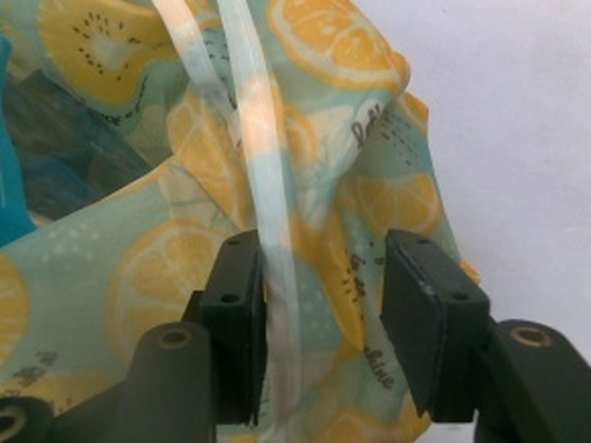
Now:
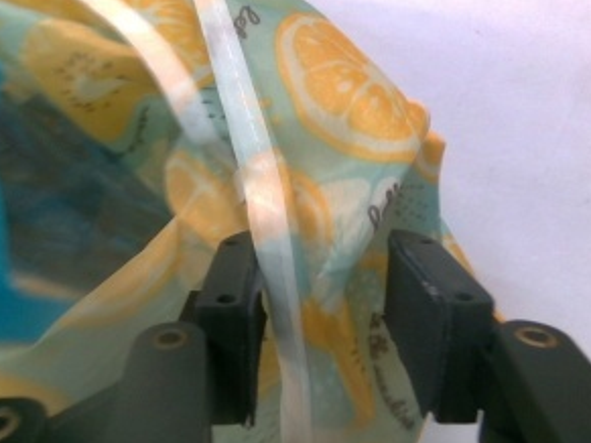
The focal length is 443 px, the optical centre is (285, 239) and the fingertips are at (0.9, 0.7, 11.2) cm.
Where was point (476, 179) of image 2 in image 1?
[446, 146]
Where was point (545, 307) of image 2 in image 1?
[510, 259]
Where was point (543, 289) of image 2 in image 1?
[507, 242]
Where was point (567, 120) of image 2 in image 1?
[527, 88]
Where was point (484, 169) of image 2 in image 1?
[453, 136]
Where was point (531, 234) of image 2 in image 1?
[496, 193]
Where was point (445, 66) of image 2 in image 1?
[416, 42]
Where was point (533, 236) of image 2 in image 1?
[498, 195]
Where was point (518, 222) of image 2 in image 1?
[485, 183]
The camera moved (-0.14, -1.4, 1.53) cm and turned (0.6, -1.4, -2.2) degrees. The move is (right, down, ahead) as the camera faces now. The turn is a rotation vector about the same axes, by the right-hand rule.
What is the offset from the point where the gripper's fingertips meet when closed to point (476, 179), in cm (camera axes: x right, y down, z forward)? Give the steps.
Match in image 1: (446, 146)
Lens distortion: small
With the camera's turn undone = (446, 146) rotated by (-0.6, 1.4, 2.2) degrees = (461, 156)
Parallax in y = 156 - 179 = -23 px
Pixels from centre = 156 - 239 = -83 px
Depth = (focal length * move down - pixels from centre * move ahead) / parallax = (443 * (-1.4) - (-83) * 1.53) / (-23) = (-620.2 - (-126.99)) / (-23) = -493.21 / (-23) = 21.4 cm
Right of the camera = (x - centre x) * depth / focal length = (476 - 285) * 21.4 / 443 = 9.2 cm
Down from the camera = (y - centre y) * depth / focal length = (179 - 239) * 21.4 / 443 = -2.9 cm
Offset = (right, down, depth) - fingertips = (9.2, -2.9, 21.4) - (0.9, 0.7, 11.2) = (8.3, -3.6, 10.2) cm
Would closing now pinch that exact spot? no
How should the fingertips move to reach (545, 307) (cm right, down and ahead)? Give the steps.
Match in image 1: (510, 259)
Lens distortion: small
With the camera's turn undone = (510, 259) rotated by (-0.6, 1.4, 2.2) degrees = (523, 273)
Parallax in y = 273 - 307 = -34 px
Pixels from centre = 273 - 239 = 34 px
Depth = (focal length * move down - pixels from centre * move ahead) / parallax = (443 * (-1.4) - 34 * 1.53) / (-34) = (-620.2 - 52.02) / (-34) = -672.22 / (-34) = 19.8 cm
Right of the camera = (x - centre x) * depth / focal length = (545 - 285) * 19.8 / 443 = 11.6 cm
Down from the camera = (y - centre y) * depth / focal length = (307 - 239) * 19.8 / 443 = 3.0 cm
Offset = (right, down, depth) - fingertips = (11.6, 3.0, 19.8) - (0.9, 0.7, 11.2) = (10.7, 2.3, 8.6) cm
Would closing now pinch that exact spot? no
